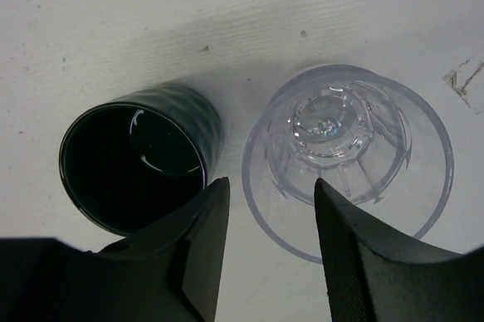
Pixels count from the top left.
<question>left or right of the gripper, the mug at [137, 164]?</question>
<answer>Left</answer>
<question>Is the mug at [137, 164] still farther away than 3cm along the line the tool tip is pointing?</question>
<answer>Yes</answer>
